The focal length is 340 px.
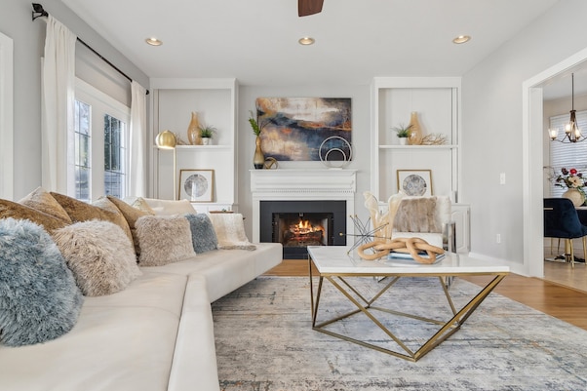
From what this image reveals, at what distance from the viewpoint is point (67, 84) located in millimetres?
2941

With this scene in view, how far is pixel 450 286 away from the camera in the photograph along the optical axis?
2.95m

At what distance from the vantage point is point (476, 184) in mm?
4348

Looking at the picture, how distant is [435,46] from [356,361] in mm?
3584

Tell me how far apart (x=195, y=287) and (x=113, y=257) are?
0.37 meters

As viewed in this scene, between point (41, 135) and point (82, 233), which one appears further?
point (41, 135)

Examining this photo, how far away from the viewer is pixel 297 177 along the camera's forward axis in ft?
15.9

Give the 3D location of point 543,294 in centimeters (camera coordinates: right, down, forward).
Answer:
(199, 79, 265)

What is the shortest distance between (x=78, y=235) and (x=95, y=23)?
9.69 ft

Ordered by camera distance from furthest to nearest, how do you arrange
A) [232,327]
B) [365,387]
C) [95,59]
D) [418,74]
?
[418,74] → [95,59] → [232,327] → [365,387]

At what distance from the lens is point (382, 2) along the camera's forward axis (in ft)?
9.69

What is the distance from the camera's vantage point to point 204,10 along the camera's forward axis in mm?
3114

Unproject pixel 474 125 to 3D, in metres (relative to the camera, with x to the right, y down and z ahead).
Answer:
(2.36, -0.92, 4.40)

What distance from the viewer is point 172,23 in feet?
11.0

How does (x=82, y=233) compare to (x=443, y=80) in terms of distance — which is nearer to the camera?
(x=82, y=233)

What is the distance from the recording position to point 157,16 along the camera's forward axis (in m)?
3.21

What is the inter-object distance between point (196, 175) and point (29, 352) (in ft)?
14.0

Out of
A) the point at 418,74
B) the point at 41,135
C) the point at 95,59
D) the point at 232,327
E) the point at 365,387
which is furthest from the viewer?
the point at 418,74

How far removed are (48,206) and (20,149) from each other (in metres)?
1.44

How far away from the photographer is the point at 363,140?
5.01m

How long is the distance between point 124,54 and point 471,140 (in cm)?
450

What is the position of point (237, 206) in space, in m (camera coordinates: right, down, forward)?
(-0.82, 0.16, 4.93)
